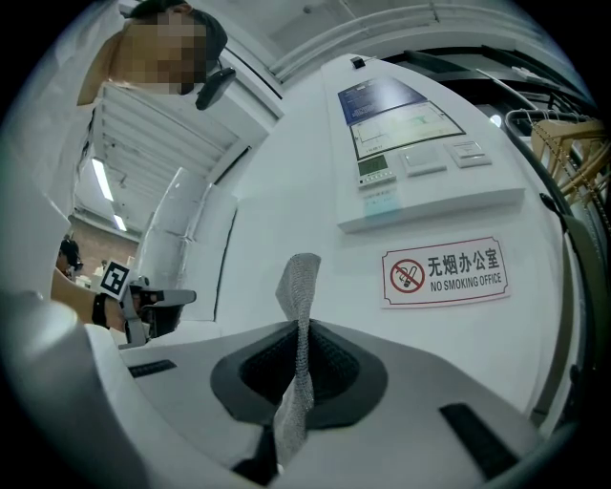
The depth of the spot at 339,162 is 0.391 m.
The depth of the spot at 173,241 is 0.486 m.
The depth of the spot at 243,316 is 0.464 m.
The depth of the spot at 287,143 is 0.755 m.
